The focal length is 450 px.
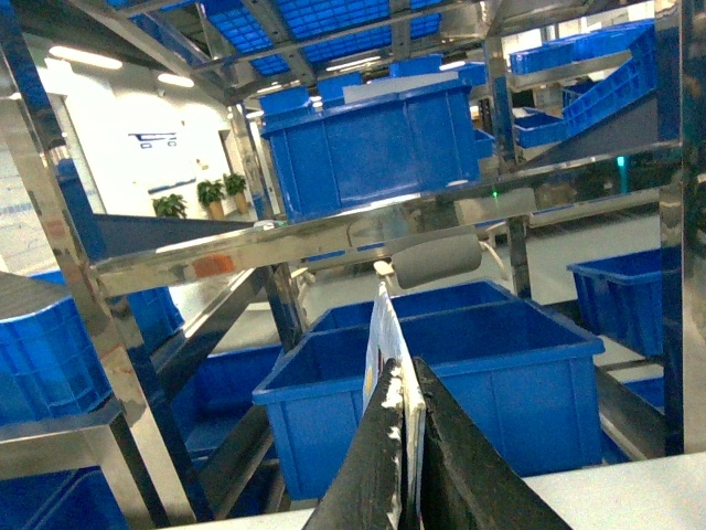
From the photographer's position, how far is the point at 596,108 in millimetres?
915

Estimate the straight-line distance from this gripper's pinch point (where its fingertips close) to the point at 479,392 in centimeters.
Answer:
52.8

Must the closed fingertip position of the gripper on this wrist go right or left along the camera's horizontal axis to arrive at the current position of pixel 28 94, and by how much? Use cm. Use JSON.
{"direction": "left", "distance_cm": 34.2}

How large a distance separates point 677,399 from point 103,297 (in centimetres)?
66.2

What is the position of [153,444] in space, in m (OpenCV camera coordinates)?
(-0.265, 0.214, 0.553)

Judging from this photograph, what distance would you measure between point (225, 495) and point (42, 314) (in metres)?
0.39

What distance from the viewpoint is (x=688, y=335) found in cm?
47.0

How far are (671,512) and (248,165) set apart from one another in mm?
1065

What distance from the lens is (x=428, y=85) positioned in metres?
0.70

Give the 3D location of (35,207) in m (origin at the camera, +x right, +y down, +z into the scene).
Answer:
(-0.346, -0.070, 0.463)

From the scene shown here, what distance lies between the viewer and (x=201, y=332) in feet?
2.70

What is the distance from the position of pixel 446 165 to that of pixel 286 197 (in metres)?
0.27

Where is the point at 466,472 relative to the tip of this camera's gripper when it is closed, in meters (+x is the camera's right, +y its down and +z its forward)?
(0.007, 0.007, -0.033)

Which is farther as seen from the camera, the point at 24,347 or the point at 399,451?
the point at 24,347

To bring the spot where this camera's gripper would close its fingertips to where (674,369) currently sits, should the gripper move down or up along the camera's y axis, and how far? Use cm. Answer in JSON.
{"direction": "down", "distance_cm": 8.5}

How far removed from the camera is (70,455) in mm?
569

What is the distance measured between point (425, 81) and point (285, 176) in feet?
0.91

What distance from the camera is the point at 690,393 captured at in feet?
1.62

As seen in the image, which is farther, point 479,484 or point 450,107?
point 450,107

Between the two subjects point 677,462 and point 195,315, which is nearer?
point 677,462

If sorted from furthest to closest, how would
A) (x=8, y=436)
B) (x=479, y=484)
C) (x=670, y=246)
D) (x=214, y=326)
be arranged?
(x=214, y=326) → (x=8, y=436) → (x=670, y=246) → (x=479, y=484)

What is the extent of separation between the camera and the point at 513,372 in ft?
1.91

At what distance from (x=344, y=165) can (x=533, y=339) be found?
46.5 cm

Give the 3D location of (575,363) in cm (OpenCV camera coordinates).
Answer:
(27.2, 11.6, 57.5)

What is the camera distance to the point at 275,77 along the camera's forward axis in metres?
1.08

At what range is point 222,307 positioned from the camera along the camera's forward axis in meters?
0.93

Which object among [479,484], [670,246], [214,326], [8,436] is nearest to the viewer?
[479,484]
